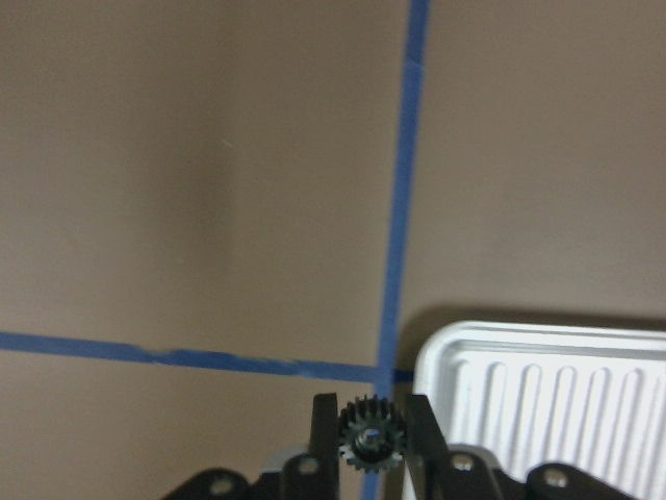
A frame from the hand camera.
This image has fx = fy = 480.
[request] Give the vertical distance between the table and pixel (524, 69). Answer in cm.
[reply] Approx. 0.0 centimetres
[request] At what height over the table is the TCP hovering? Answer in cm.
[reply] Approx. 11.3 centimetres
